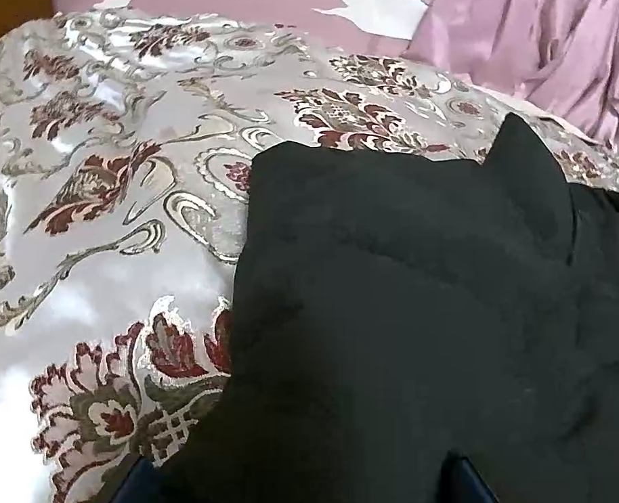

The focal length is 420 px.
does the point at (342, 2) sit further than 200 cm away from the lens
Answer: no
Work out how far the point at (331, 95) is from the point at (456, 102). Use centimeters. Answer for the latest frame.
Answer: 40.5
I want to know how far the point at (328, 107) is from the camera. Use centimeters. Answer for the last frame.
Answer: 44.0
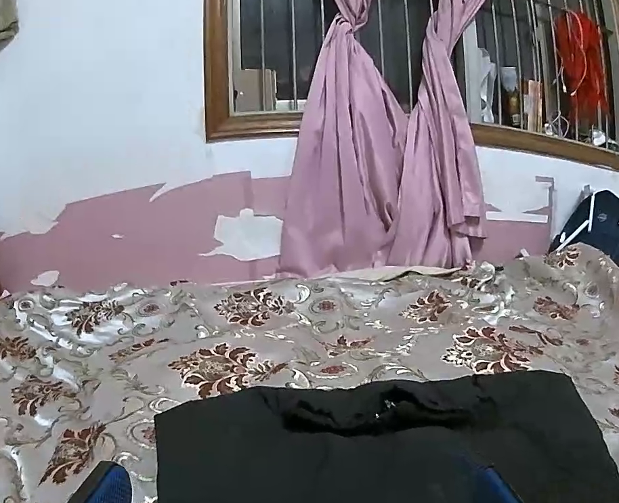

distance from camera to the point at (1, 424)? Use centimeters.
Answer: 58.6
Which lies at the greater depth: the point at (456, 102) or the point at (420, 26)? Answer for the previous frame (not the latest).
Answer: point at (420, 26)
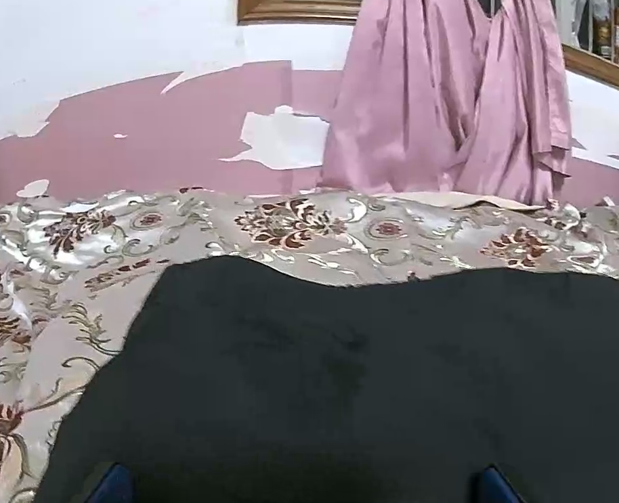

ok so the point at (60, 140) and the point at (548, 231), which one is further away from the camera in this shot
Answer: point at (60, 140)
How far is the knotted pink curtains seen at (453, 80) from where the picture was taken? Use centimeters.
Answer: 94.8
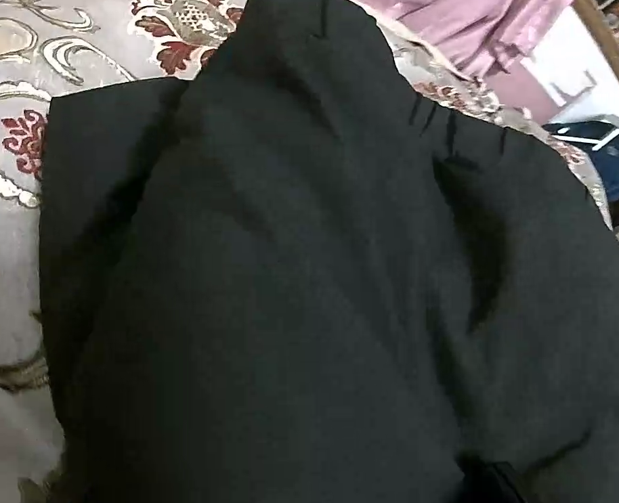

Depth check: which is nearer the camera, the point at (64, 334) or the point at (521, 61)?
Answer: point at (64, 334)
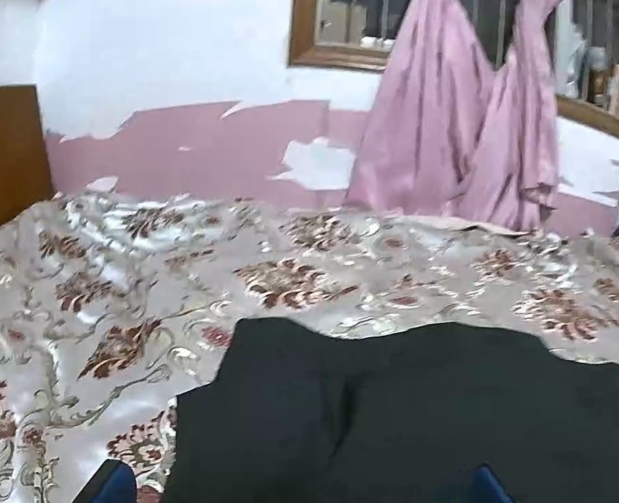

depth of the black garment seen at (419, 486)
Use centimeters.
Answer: 19.4
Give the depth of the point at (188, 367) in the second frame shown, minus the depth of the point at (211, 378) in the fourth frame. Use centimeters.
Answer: 55.6
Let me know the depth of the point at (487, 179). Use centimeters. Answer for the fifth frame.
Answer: 122.6
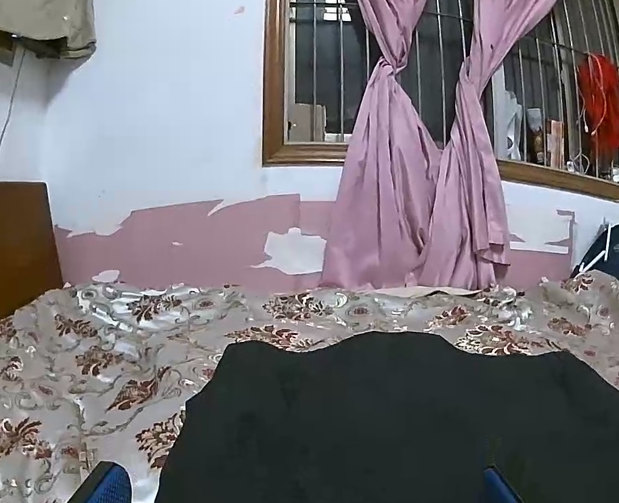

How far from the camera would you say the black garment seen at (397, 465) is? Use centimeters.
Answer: 28.2
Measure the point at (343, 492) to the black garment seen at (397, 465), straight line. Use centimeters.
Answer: 4.9
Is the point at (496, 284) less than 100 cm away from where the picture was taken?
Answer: no
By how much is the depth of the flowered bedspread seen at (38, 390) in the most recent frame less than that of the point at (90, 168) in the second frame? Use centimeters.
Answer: 56.7
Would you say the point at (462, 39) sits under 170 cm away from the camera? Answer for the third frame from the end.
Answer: yes
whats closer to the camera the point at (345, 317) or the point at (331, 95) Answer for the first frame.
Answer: point at (345, 317)
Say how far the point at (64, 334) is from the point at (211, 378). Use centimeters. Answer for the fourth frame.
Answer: 5.4
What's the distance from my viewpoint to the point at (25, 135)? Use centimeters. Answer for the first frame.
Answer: 49.1
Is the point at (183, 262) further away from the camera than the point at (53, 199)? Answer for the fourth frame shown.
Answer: no
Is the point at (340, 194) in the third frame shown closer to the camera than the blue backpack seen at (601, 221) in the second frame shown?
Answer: yes
